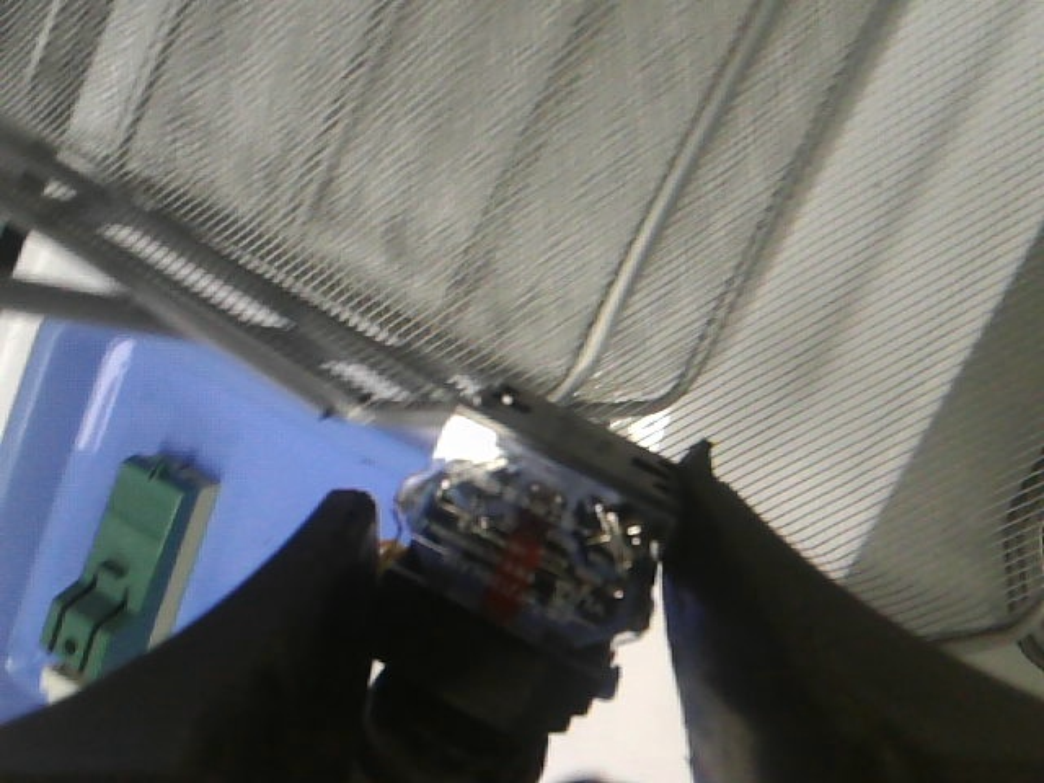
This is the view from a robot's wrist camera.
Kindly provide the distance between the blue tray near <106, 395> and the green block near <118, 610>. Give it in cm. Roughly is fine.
The blue tray near <106, 395> and the green block near <118, 610> sit about 12 centimetres from each other.
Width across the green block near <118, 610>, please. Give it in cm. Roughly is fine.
A grasp on the green block near <118, 610> requires a jaw opening of about 5 centimetres.
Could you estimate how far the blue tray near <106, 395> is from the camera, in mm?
From the lens, the blue tray near <106, 395> is about 458 millimetres away.
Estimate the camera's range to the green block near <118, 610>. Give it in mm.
Seen from the camera, the green block near <118, 610> lies at a depth of 410 millimetres.
